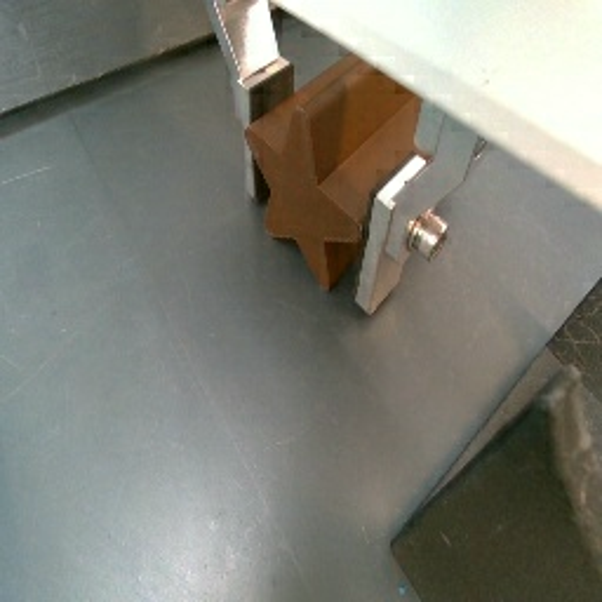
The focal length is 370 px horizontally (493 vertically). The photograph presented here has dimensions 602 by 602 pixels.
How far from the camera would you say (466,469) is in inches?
2.48

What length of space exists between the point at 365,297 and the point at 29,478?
11.3cm

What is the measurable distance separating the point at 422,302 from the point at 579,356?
52mm

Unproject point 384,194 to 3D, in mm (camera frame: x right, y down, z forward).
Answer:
(26, -23, 104)

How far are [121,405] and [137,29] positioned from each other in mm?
156

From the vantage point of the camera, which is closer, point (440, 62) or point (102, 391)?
point (440, 62)

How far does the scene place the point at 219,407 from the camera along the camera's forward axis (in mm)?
121

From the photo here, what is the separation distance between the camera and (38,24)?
17.5cm

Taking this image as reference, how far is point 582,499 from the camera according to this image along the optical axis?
0.045 metres

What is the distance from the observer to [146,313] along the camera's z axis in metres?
0.136

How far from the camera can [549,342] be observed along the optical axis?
0.128 meters

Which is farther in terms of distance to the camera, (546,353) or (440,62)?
(546,353)

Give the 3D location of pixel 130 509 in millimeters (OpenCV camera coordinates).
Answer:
(-48, 45, 106)

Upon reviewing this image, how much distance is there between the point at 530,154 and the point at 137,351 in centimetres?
12.1

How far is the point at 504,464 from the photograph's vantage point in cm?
5.3

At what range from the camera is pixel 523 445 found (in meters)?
0.048

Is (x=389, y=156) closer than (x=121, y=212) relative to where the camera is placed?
Yes
